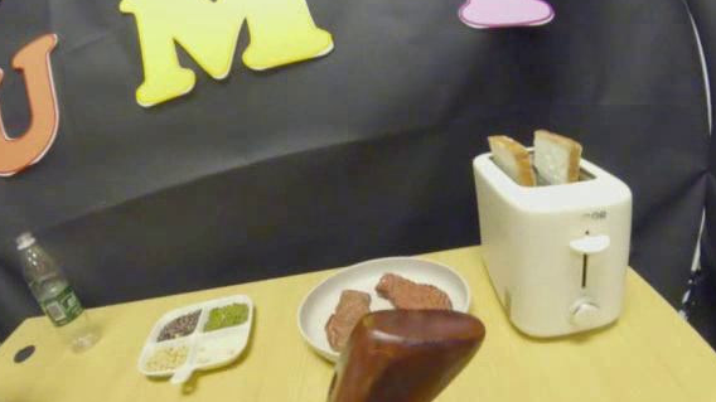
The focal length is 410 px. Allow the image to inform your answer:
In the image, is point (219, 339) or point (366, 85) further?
point (366, 85)

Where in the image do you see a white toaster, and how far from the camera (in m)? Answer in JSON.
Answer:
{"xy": [552, 226], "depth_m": 0.317}

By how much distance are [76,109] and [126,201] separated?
248mm

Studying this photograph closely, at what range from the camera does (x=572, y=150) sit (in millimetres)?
371

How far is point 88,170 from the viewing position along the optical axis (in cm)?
66.4

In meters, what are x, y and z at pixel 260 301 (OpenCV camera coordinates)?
(-0.142, 0.162, 0.557)

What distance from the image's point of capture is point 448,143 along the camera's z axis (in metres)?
0.66

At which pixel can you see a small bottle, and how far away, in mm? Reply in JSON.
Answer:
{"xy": [47, 282], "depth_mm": 473}

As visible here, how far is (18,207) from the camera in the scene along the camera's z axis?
0.66 meters

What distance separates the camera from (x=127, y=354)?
47.7cm

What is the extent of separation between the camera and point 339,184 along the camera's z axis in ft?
2.23

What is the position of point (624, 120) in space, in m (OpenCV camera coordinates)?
(0.499, -0.205, 0.642)

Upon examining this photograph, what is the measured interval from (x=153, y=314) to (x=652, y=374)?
0.70 meters

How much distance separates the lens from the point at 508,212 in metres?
0.35

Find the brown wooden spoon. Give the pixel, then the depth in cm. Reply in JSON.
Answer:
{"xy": [388, 383], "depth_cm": 7.9}

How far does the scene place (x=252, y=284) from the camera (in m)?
0.62

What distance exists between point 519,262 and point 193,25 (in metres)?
0.68

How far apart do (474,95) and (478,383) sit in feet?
1.68

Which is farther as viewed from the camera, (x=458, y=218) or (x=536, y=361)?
(x=458, y=218)

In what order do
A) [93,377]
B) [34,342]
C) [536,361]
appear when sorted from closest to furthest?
[536,361] → [93,377] → [34,342]
